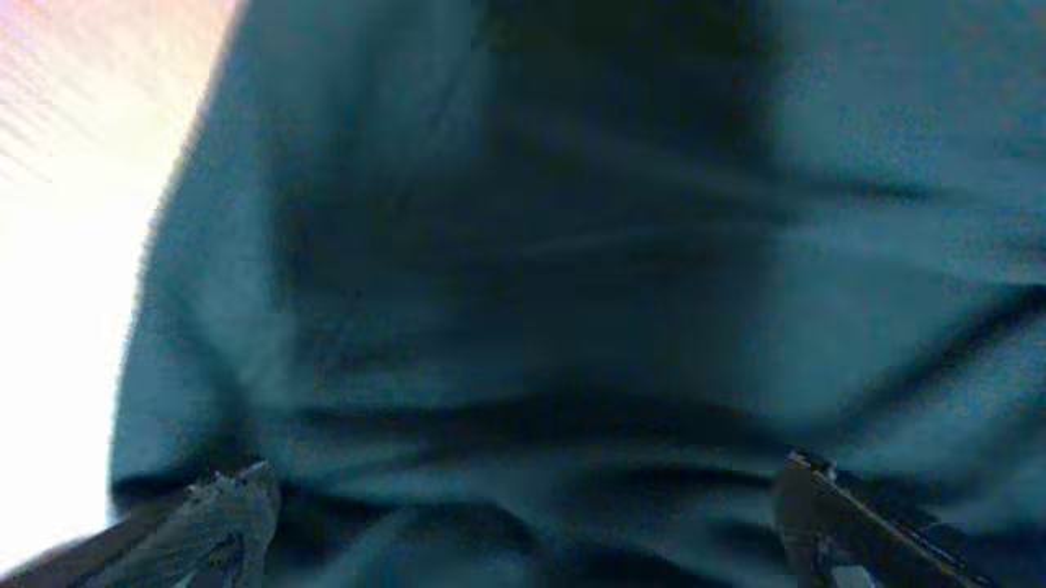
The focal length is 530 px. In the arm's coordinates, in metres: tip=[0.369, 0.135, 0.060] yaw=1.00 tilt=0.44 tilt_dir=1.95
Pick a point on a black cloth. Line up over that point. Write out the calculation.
Black cloth: pixel (572, 245)
Where the gripper would land: (456, 373)
Gap right in the image ≈ 0.037 m
Gap up in the image ≈ 0.042 m
Image right, in the arm's axes = (cos(yaw), sin(yaw)) = (cos(1.00), sin(1.00)) = (0.540, 0.841)
Image up, in the arm's axes = (-sin(yaw), cos(yaw)) = (-0.841, 0.540)
Move = gap right × image right + gap up × image up = 0.037 × (0.540, 0.841) + 0.042 × (-0.841, 0.540) = (-0.015, 0.054) m
Target = tip + move = (0.369, 0.135) + (-0.015, 0.054) = (0.354, 0.189) m
Length of the move = √((-0.015)² + 0.054²) = 0.056 m
Lined up to begin with (within 0.02 m)? 0.056 ≥ 0.02, so no
